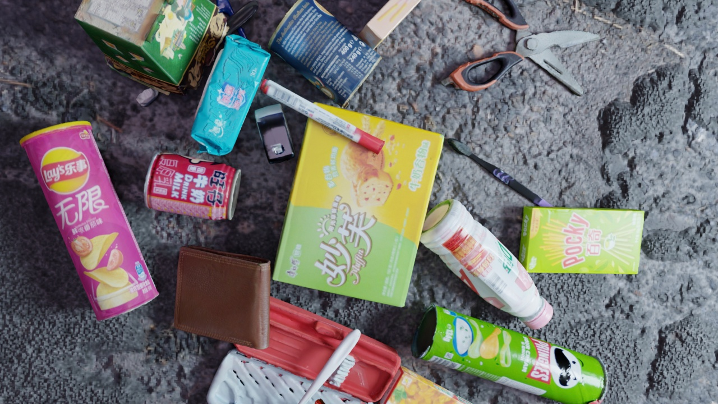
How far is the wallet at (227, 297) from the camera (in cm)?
58.9
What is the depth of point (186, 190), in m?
0.55
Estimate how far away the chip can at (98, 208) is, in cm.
57.0
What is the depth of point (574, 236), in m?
0.66
